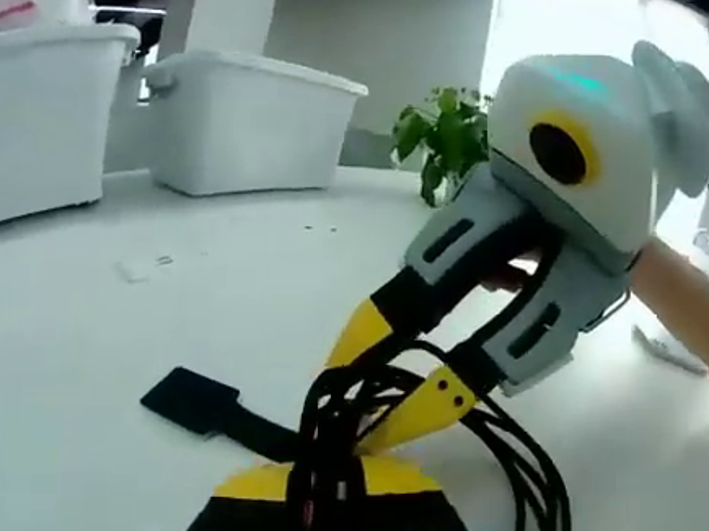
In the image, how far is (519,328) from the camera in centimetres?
11.6

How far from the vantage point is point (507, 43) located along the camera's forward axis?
1.941 meters

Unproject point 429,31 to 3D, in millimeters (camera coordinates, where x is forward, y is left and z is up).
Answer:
(2259, -633, 1892)

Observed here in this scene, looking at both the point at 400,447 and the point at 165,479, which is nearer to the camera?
the point at 165,479

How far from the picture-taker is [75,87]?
0.288 meters

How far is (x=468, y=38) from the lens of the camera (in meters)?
2.080

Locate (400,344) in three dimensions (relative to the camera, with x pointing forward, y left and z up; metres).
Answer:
(0.137, -0.019, -0.032)

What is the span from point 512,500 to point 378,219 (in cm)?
46.9

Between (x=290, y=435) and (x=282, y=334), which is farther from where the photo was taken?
(x=282, y=334)

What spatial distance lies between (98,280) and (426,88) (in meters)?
2.704

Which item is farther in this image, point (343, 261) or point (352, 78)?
point (352, 78)

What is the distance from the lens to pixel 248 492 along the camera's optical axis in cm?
7.1

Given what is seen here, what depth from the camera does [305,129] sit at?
586mm

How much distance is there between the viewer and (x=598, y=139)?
73 mm

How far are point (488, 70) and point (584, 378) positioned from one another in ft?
8.250

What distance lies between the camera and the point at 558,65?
76 mm

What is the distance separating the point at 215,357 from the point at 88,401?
79mm

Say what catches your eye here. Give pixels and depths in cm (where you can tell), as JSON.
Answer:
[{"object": "potted plant", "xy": [445, 142], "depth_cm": 73.6}, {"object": "Velcro strap", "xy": [196, 403], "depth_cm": 14.3}, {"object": "coiled data cable", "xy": [514, 468]}]
